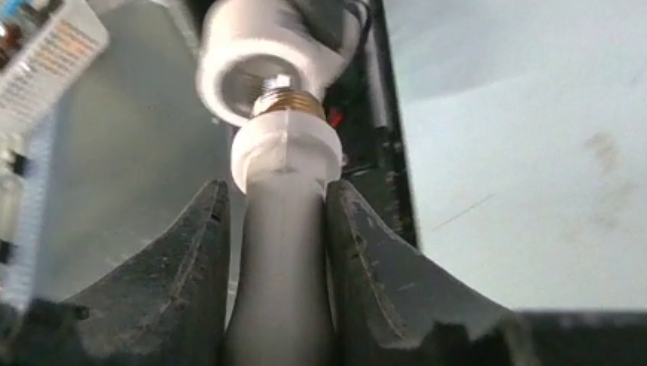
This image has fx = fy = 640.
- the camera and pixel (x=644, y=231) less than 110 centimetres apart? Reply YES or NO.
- YES
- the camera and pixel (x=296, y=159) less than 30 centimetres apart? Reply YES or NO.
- YES
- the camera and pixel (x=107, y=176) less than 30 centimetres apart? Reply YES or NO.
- NO
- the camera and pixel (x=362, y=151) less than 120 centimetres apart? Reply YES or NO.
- YES
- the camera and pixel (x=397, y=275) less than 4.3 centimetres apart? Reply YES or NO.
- NO
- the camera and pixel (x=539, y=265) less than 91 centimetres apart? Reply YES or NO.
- YES
